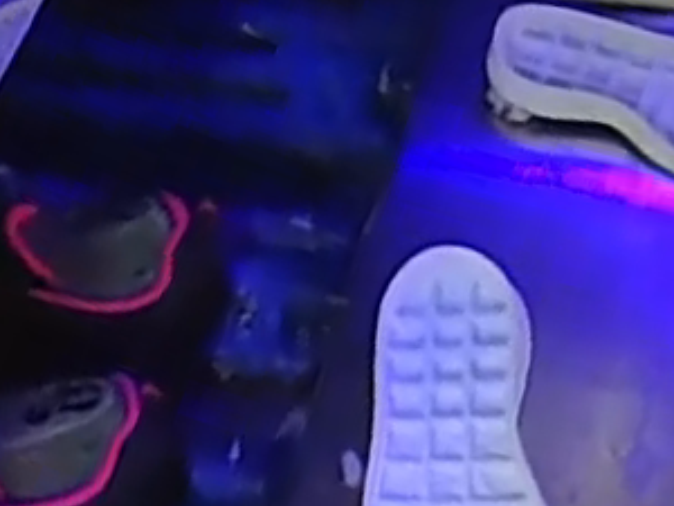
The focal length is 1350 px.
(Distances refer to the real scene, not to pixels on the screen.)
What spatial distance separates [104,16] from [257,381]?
247 millimetres

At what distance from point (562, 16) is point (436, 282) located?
16.3cm

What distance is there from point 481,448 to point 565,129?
0.600ft

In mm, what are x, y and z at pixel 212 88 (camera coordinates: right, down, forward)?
(-72, -94, 776)

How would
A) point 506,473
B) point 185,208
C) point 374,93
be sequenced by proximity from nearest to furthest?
point 506,473
point 185,208
point 374,93

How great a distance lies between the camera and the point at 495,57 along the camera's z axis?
0.675 meters

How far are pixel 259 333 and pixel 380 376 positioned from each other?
3.89 inches

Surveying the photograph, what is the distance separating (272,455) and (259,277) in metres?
0.093

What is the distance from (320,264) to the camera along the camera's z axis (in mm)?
711

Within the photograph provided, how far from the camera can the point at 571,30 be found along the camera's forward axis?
0.685 meters

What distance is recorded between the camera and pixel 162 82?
783 millimetres

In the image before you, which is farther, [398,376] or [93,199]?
[93,199]

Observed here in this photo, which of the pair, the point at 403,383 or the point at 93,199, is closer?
the point at 403,383

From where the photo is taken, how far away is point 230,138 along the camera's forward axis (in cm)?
78.8

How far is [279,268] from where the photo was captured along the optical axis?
2.308 feet

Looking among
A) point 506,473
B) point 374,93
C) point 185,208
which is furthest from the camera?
point 374,93

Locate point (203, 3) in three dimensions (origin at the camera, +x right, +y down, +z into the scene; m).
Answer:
(-0.080, -0.148, 0.801)

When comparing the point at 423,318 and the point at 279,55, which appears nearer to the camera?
the point at 423,318

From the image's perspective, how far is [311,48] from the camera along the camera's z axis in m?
0.801

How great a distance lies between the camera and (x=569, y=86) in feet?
2.180

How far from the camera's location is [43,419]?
0.574m

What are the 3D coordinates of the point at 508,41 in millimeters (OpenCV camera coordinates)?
(87, -107, 682)
